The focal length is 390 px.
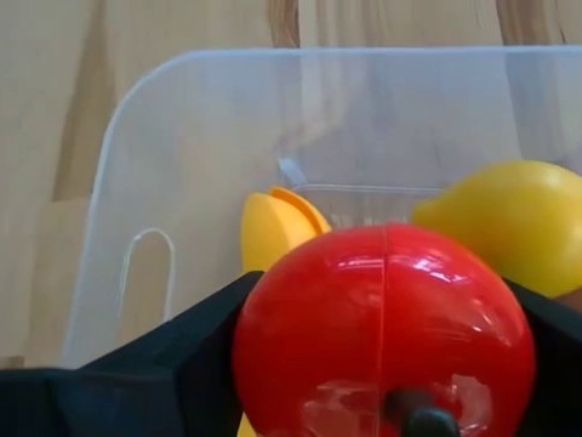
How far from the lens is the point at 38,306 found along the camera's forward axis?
18.9 centimetres

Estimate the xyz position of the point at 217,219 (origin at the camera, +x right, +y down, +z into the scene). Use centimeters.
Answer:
(-3.1, 0.0, 17.2)

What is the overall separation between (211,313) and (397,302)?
0.037 metres

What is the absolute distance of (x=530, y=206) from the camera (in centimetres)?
10.7

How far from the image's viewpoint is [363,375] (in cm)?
6.5

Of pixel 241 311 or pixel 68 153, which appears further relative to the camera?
pixel 68 153

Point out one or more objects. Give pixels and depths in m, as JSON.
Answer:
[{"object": "red round fruit", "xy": [382, 304], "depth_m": 0.065}, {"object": "lemon", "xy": [528, 225], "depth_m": 0.106}]

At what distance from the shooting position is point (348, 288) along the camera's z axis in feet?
0.222

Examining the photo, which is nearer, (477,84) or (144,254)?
(477,84)

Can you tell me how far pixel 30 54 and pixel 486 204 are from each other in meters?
0.237

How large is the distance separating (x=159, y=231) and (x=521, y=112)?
15.9 cm

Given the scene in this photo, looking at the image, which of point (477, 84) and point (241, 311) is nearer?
point (241, 311)

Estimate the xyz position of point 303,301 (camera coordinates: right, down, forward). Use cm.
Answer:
(0.2, 1.5, 6.9)

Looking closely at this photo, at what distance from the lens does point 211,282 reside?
0.168 metres

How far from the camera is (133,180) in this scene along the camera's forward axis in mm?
186

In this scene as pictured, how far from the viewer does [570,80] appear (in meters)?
0.145

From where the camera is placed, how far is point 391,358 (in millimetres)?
64

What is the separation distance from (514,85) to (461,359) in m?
0.131
